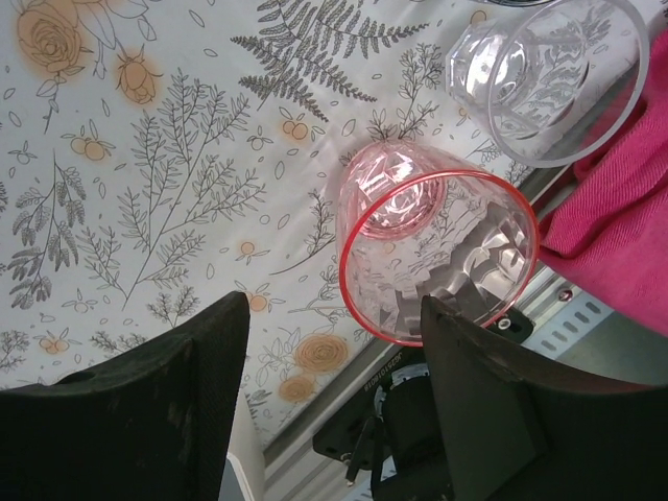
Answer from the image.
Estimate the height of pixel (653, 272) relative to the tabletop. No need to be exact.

0.04 meters

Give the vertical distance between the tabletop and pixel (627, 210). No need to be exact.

0.04 meters

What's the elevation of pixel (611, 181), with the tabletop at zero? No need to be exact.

0.04 meters

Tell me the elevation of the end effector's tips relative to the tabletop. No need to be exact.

0.11 meters

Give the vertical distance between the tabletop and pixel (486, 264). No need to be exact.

0.07 meters

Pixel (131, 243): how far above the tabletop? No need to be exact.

0.00 meters

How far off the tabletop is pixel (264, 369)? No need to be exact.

0.00 meters

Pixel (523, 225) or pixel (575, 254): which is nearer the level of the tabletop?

pixel (575, 254)

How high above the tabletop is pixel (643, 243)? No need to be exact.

0.04 meters

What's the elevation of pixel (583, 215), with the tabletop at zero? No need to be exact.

0.03 meters

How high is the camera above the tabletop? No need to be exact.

0.23 meters

